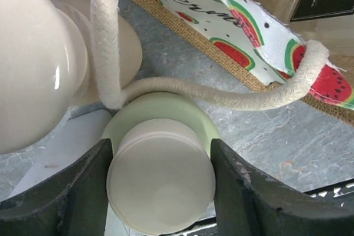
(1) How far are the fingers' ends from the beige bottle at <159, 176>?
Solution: roughly 28 mm
